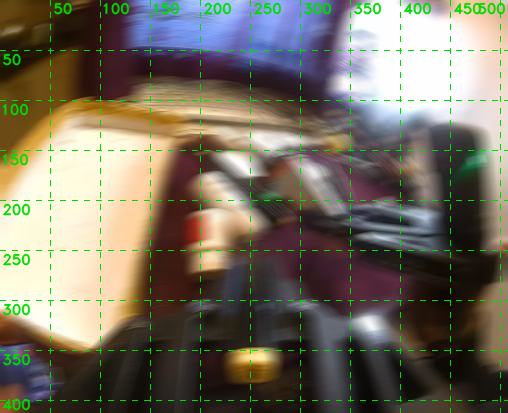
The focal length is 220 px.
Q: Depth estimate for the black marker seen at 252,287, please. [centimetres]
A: 9.3
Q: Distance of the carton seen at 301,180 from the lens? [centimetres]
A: 17.3
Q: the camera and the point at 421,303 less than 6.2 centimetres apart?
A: No.
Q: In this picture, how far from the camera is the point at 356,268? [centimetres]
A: 23.6
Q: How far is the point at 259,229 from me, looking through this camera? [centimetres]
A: 20.2
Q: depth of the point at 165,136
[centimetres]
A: 28.6
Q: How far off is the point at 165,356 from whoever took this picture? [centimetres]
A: 5.0
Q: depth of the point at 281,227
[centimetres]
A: 24.4
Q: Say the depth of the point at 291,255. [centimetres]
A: 22.2
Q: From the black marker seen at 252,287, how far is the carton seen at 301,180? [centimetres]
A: 10.5
